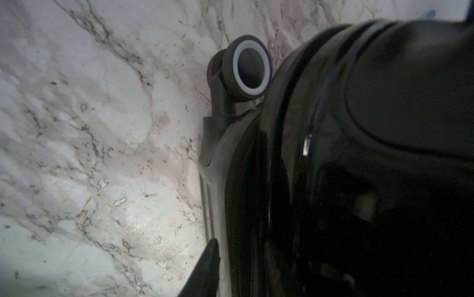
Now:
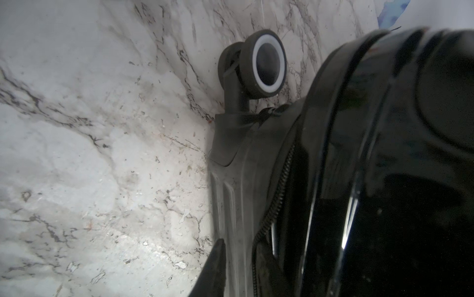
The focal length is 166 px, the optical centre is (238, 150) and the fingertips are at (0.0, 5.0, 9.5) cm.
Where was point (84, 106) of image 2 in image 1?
[139, 47]
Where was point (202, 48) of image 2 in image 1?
[236, 23]
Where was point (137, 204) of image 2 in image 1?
[163, 143]
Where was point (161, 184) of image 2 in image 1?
[186, 132]
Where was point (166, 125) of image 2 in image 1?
[198, 80]
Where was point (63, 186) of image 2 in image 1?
[110, 108]
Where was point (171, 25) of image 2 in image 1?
[215, 0]
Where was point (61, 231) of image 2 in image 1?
[101, 147]
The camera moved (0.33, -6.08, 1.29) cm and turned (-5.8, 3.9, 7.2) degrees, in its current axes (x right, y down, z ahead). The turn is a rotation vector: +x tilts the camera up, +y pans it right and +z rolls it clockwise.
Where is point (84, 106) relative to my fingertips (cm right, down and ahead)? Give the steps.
Match in image 1: (139, 47)
Lens distortion: small
Corrected for the turn = (139, 47) rotated by (5.8, -3.9, -7.2) degrees = (100, 32)
Disparity in y = 32 - 106 = -74 px
Pixels from centre = 32 - 150 = -118 px
Depth = (focal length * move down - pixels from centre * move ahead) / disparity = (166 * (-6.08) - (-118) * 1.29) / (-74) = (-1009.28 - (-152.22)) / (-74) = -857.06 / (-74) = 11.6 cm
Right of the camera ~ -10.8 cm
Down from the camera ~ -2.9 cm
Offset = (right, down, depth) - fingertips = (-10.8, -2.9, 11.6) - (0.0, 5.0, 9.5) = (-10.8, -7.9, 2.1) cm
Between the fingers? no
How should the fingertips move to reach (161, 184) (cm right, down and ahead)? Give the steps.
Match in image 1: (186, 132)
Lens distortion: small
Corrected for the turn = (186, 132) rotated by (5.8, -3.9, -7.2) degrees = (169, 122)
Disparity in y = 122 - 184 = -62 px
Pixels from centre = 122 - 150 = -28 px
Depth = (focal length * move down - pixels from centre * move ahead) / disparity = (166 * (-6.08) - (-28) * 1.29) / (-62) = (-1009.28 - (-36.12)) / (-62) = -973.16 / (-62) = 15.7 cm
Right of the camera ~ -7.3 cm
Down from the camera ~ 3.0 cm
Offset = (right, down, depth) - fingertips = (-7.3, 3.0, 15.7) - (0.0, 5.0, 9.5) = (-7.3, -2.0, 6.2) cm
Between the fingers? no
